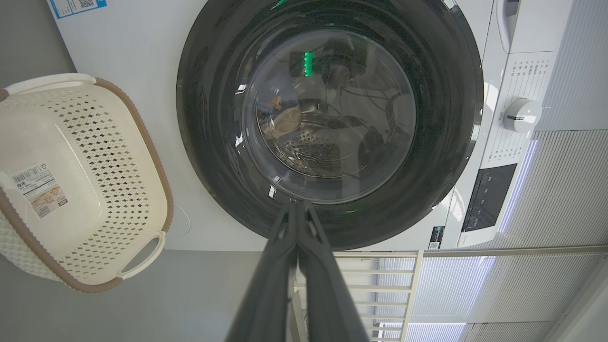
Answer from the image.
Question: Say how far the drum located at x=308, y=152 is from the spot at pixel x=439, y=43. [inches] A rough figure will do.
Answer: 10

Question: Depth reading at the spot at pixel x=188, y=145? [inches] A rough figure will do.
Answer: 14

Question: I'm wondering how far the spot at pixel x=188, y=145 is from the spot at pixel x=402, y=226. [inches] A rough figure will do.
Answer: 15

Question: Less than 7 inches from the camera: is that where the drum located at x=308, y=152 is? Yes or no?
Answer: no

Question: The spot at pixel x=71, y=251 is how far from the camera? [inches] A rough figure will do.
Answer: 14

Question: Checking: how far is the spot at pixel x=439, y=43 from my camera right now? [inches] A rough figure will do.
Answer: 11

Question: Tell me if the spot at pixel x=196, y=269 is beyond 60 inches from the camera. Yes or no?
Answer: no

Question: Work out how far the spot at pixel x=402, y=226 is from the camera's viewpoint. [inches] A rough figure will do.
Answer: 15

